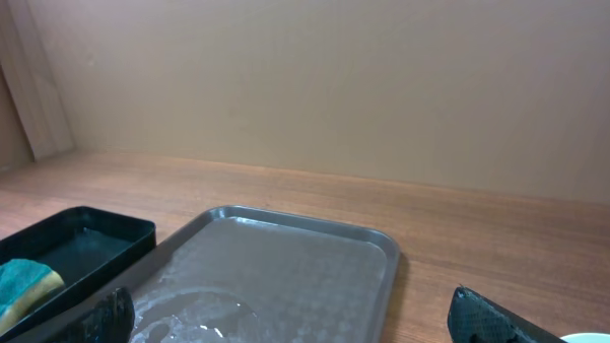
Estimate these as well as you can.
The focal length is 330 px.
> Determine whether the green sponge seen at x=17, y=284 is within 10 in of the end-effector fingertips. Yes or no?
No
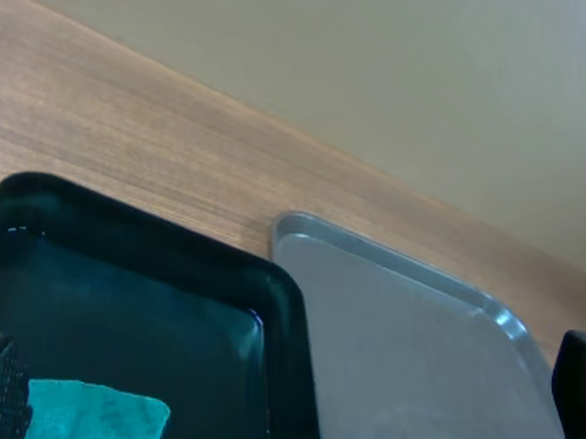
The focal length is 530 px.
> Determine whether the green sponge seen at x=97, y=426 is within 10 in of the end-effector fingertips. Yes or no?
Yes
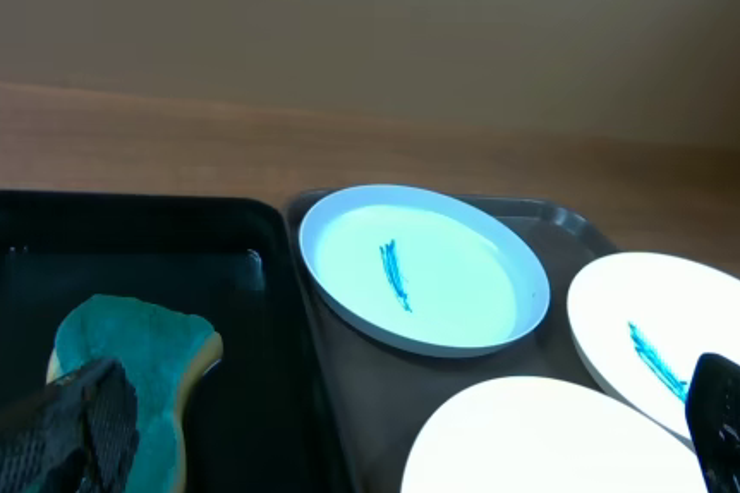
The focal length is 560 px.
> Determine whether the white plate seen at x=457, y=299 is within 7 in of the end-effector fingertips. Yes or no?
No
